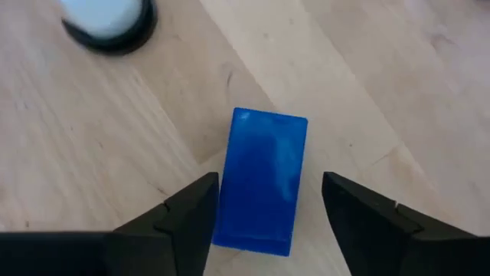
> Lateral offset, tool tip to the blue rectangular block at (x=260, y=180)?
Left: 0.5 cm
